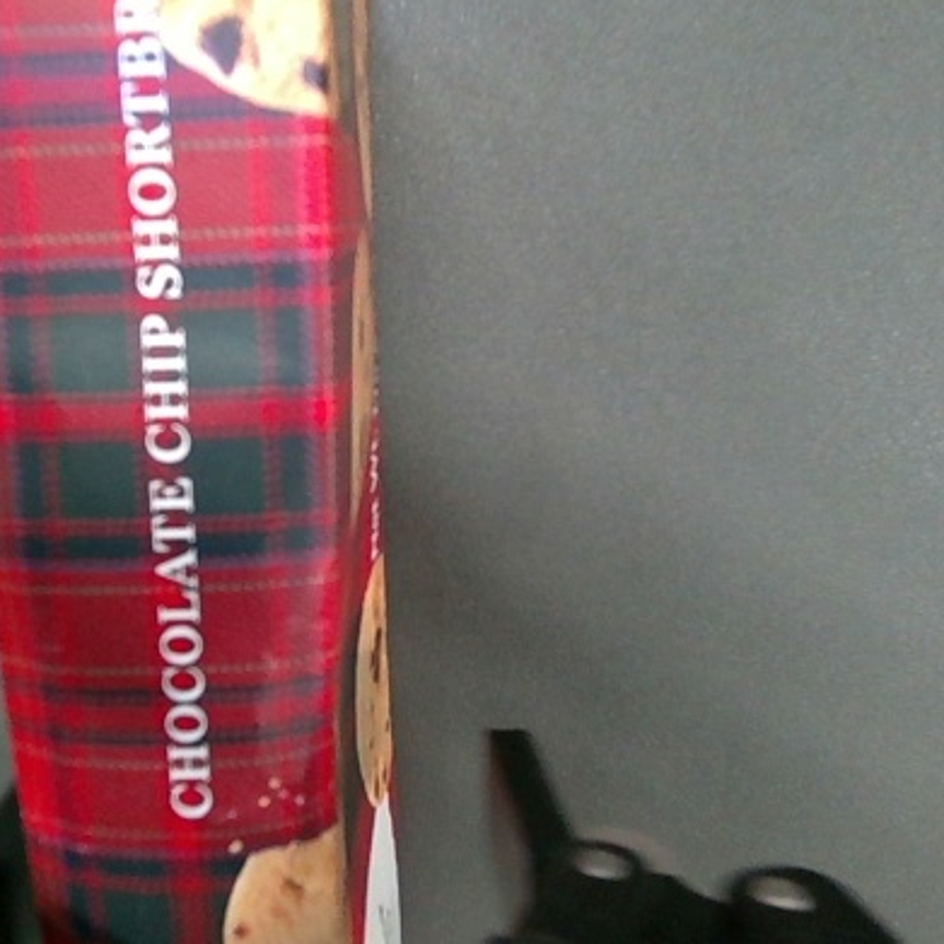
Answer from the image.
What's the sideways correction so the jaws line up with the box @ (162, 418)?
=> Left: 0.6cm.
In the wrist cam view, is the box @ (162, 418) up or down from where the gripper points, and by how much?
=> Up: 6.7cm.
